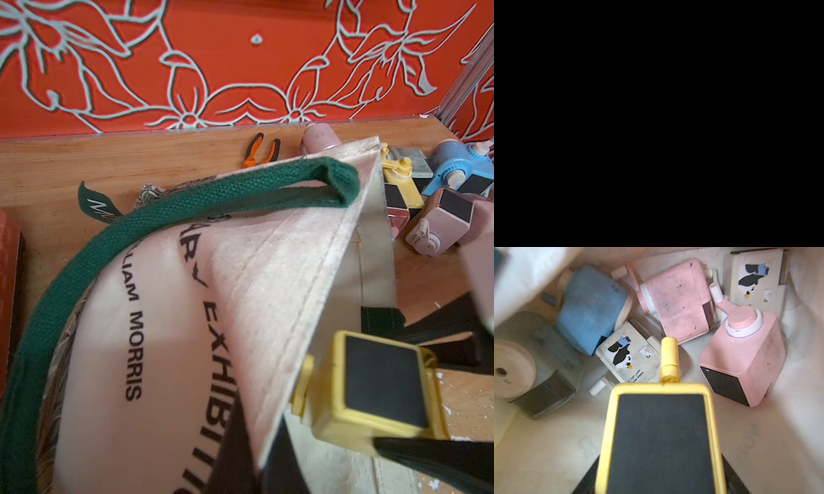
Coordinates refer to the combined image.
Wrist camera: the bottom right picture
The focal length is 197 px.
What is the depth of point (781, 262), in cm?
20.3
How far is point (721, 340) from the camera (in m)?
0.197
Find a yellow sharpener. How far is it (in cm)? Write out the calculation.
Position in the image: (661, 453)
Edges: (603, 434), (718, 434)
Apparent size = 718 − 603 = 115 px
Actual size ≈ 4.3 cm
Distance from the camera = focal length × actual size ÷ apparent size = 197 × 4.3 ÷ 115 = 7.4 cm
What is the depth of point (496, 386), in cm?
16.1
